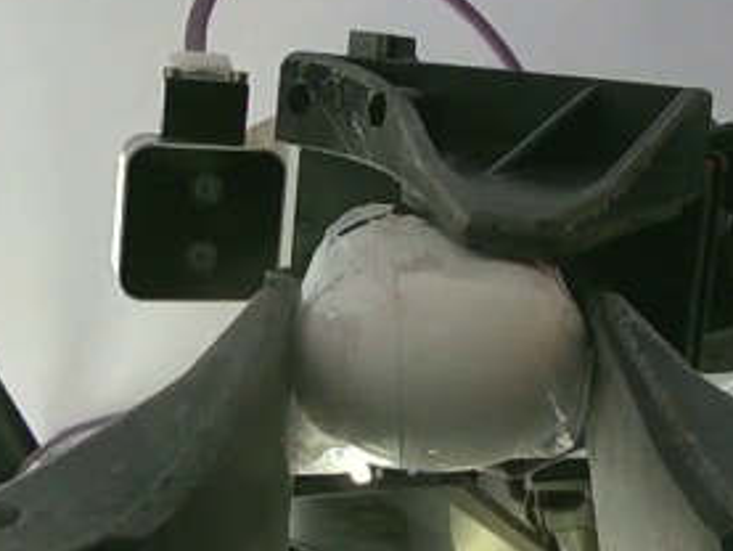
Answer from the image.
**Question:** Which one's nearer, the spot at pixel [702, 192] or the spot at pixel [292, 86]?
**Answer:** the spot at pixel [702, 192]

**Question:** Camera distance of the spot at pixel [199, 446]? (in cm)
**Answer:** approx. 9.1 cm

**Question:** Which has more distance from the camera: the spot at pixel [591, 136] or the spot at pixel [247, 46]?
**Answer:** the spot at pixel [247, 46]

